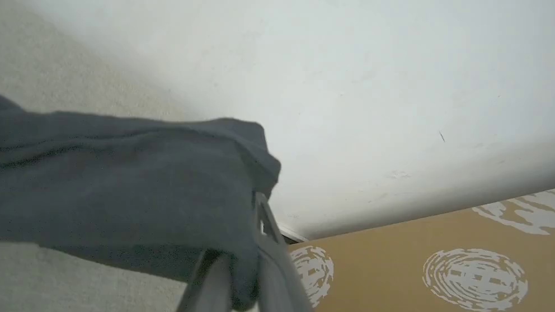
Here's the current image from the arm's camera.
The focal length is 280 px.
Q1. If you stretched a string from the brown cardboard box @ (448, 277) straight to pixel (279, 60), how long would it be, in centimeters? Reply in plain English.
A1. Roughly 57.3 centimeters in a straight line.

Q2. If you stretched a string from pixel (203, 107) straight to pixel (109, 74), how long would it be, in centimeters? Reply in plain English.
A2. Roughly 18.4 centimeters in a straight line.

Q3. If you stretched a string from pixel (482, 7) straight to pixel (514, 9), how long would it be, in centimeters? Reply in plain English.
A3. Roughly 3.7 centimeters in a straight line.

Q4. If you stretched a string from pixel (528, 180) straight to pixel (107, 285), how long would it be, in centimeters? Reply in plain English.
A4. Roughly 81.4 centimeters in a straight line.

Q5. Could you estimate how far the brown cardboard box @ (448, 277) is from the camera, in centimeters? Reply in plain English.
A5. It's roughly 61.2 centimeters from the lens.

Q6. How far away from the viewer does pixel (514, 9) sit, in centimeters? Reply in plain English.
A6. Estimated at 34.1 centimeters.

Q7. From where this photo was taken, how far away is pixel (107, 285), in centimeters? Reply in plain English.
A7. That's 19.8 centimeters.

